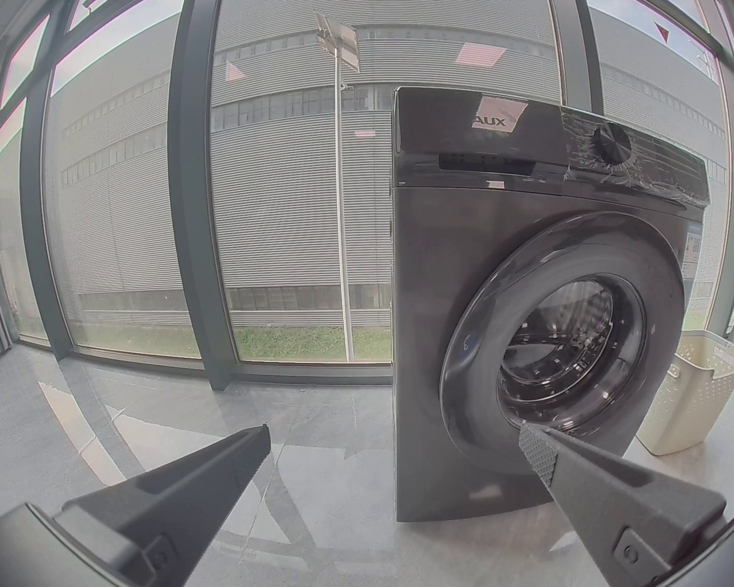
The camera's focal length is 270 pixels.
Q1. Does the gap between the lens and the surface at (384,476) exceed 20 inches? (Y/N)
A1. Y

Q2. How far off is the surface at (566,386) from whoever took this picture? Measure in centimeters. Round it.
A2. About 46 centimeters.

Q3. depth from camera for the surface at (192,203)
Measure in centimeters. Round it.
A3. It's about 85 centimeters away.

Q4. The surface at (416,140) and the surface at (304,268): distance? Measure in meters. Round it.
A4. About 0.80 meters apart.

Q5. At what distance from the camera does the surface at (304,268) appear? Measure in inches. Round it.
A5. I'd say 40 inches.

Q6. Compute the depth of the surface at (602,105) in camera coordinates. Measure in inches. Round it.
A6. It's about 24 inches away.

